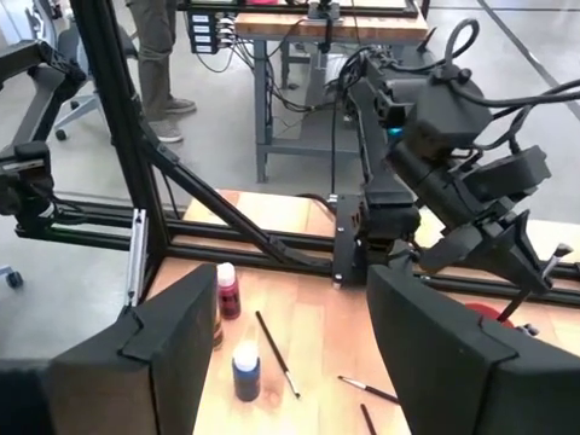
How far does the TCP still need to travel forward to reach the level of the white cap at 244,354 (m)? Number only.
0.266
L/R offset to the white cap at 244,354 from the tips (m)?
left: 0.029
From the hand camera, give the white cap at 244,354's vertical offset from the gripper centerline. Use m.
down: 0.251
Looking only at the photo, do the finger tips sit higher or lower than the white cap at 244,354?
higher
